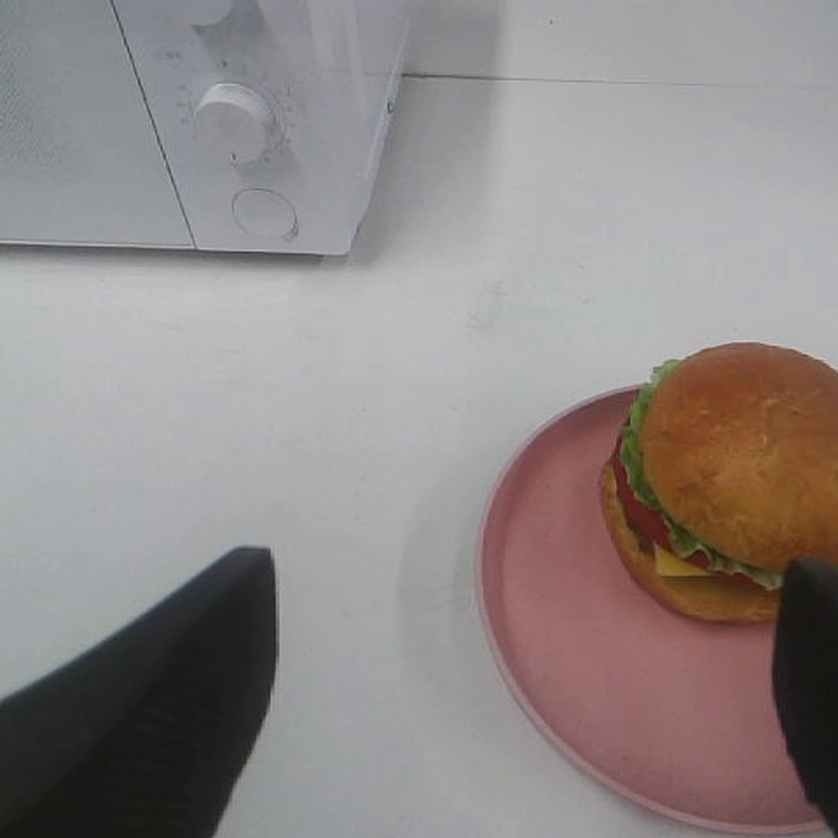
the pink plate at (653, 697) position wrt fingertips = right by 49 mm, then down by 163 mm, then forward by 174 mm
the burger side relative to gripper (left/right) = right
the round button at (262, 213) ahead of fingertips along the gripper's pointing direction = 401 mm
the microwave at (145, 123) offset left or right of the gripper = left by 195 mm
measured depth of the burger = 315 mm
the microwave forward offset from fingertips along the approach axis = 378 mm
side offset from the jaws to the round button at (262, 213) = left by 147 mm
